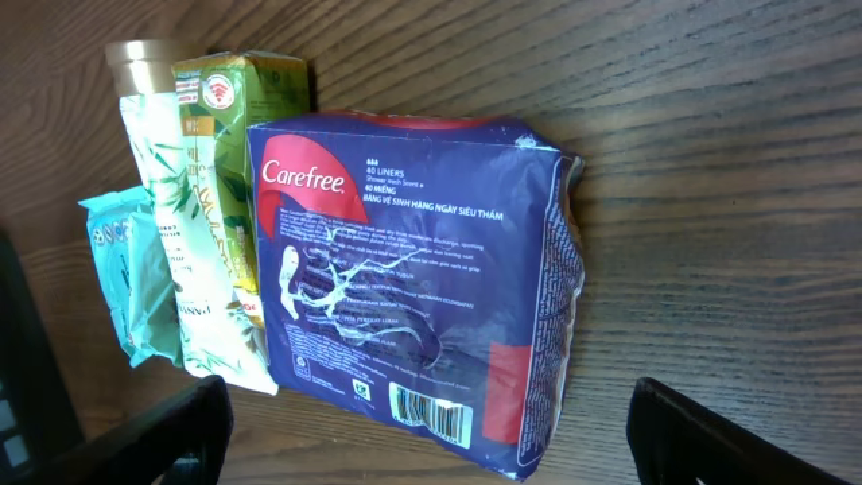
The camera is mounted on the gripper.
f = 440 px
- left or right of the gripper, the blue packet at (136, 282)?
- left
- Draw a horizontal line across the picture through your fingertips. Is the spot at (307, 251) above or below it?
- above
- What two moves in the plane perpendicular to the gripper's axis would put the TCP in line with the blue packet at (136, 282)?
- left: 19.3 cm, down: 7.3 cm
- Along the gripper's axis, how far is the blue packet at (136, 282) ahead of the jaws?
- 17.6 cm
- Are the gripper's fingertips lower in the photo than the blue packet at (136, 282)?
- yes
